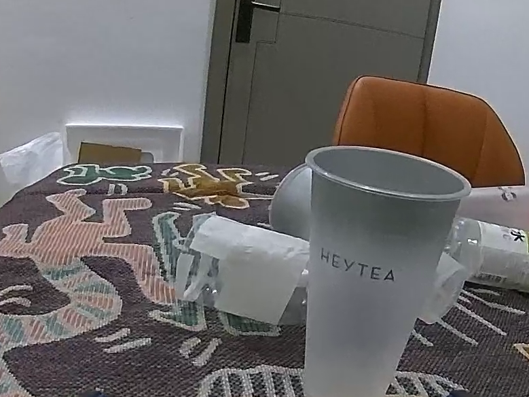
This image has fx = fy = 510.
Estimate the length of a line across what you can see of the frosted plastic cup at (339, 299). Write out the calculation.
Real size: about 15.1 cm
Endpoints: (304, 391), (396, 152)
Apparent size = sqrt((396 - 304)^2 + (391 - 152)^2) = 256 px
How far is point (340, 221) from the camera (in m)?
0.23
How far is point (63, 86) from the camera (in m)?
1.64
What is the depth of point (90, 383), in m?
0.28
